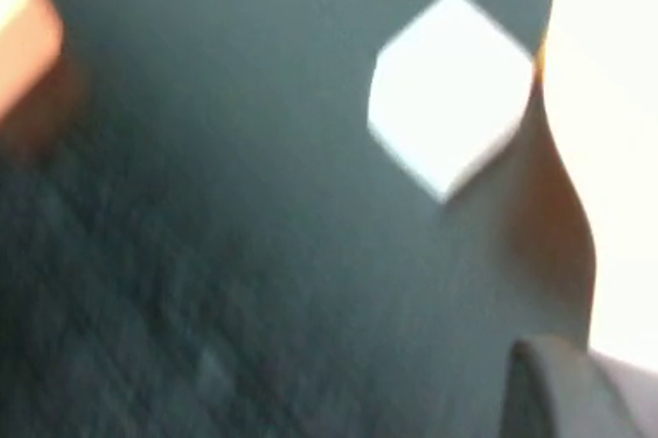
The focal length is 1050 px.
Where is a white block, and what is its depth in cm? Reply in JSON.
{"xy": [452, 75], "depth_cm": 31.8}
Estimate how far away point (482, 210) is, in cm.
31.6
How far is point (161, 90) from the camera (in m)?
0.343
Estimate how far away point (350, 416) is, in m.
0.297
